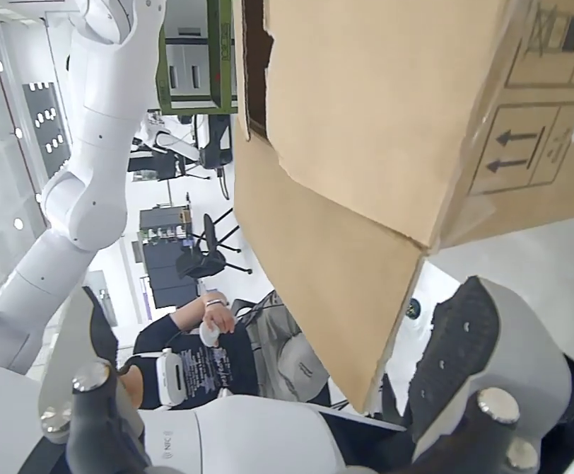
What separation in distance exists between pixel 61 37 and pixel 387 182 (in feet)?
24.37

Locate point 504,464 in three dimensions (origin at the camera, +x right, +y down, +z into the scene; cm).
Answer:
(4.8, 4.9, 6.7)

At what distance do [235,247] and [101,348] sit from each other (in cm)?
371.1

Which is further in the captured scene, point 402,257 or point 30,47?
point 30,47

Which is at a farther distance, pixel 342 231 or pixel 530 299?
pixel 530 299

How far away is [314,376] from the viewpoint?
38.00 inches

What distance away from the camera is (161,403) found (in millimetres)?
997

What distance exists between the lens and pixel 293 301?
0.922ft

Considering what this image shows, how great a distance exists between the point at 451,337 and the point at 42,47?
25.347 ft

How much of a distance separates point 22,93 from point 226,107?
19.957 feet

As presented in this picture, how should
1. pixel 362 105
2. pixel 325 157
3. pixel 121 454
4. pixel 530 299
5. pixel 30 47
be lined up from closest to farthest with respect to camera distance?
pixel 121 454
pixel 362 105
pixel 325 157
pixel 530 299
pixel 30 47

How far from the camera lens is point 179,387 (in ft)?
3.32

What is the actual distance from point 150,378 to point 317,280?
1.01 meters

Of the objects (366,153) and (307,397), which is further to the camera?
(307,397)

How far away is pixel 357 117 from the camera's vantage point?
15.6 centimetres

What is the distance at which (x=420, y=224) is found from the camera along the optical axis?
135 millimetres

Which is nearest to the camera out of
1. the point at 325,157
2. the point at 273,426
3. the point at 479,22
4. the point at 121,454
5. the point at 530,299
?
the point at 121,454

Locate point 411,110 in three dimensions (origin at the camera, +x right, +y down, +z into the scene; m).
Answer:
(0.046, -0.047, 0.129)

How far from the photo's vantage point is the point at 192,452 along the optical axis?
0.38 m

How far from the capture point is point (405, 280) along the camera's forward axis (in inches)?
6.12

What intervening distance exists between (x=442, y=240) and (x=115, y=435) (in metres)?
0.12

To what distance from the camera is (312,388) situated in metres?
0.99

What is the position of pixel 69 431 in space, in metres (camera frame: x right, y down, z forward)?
(-0.051, 0.045, 0.071)
